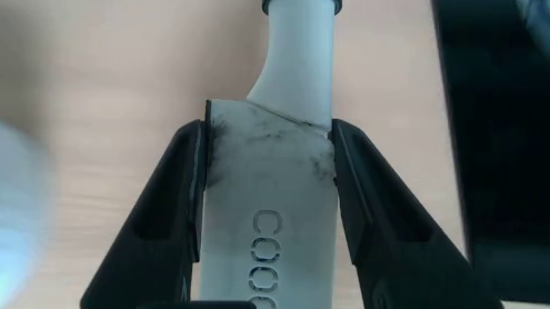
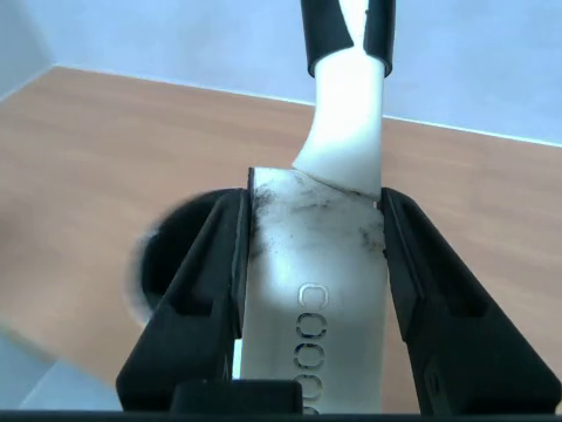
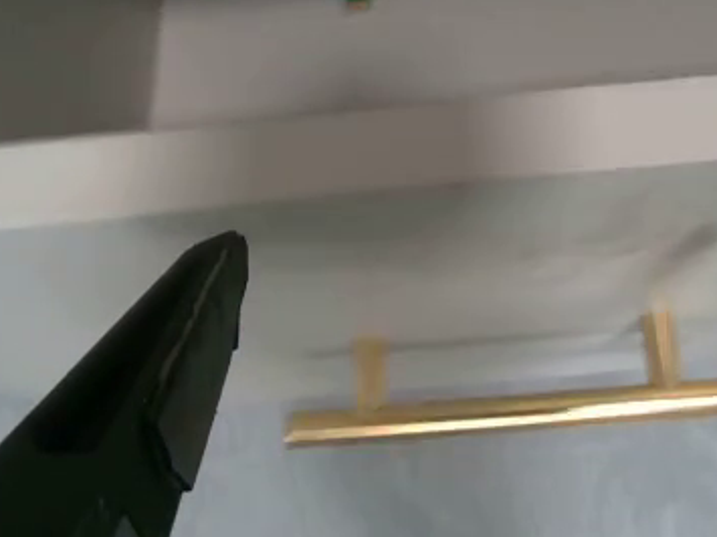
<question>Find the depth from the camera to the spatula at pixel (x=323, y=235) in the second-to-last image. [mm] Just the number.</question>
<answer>121</answer>
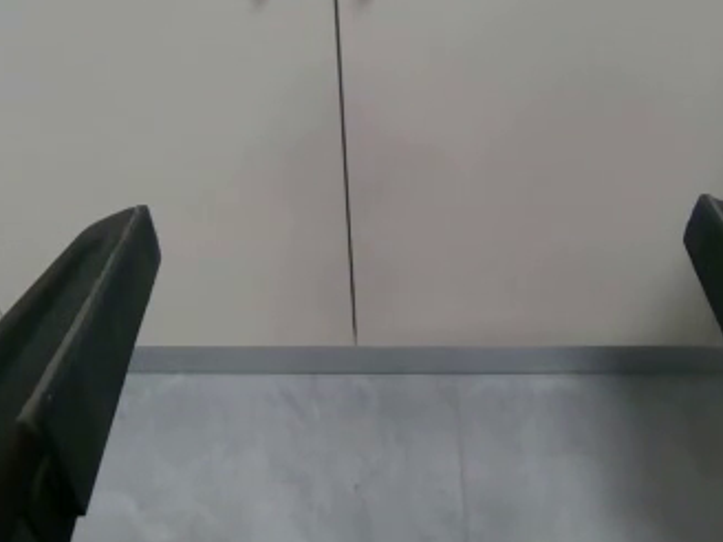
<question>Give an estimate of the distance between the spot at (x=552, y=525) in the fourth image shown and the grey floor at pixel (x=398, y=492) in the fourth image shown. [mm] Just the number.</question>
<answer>175</answer>
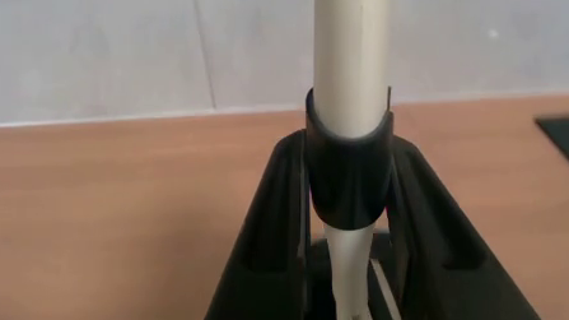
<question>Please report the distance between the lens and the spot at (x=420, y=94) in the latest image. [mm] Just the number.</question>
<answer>694</answer>
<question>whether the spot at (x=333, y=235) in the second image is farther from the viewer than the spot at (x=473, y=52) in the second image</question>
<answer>No.</answer>
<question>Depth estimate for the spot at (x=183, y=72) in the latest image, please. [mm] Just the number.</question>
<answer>635</answer>
